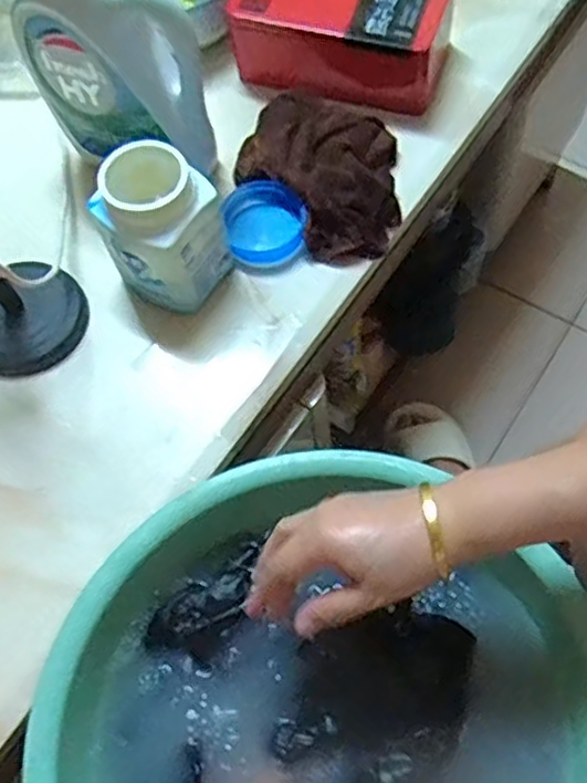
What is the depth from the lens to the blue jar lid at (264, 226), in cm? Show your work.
Opposite edges: (264, 179), (264, 273)
Physical size across the line of sight ≈ 8.6 cm
Size in the image = 273 - 179 = 94 px
Focal length ≈ 720 px
Distance from the camera = focal length · physical size / size in the image = 720 · 8.6 / 94 = 65.9 cm
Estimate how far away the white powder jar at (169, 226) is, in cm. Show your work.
Opposite edges: (117, 148), (199, 310)
Physical size across the line of sight ≈ 15.1 cm
Size in the image = √((199 - 117)² + (310 - 148)²) = 182 px
Distance from the camera = focal length · physical size / size in the image = 720 · 15.1 / 182 = 59.7 cm
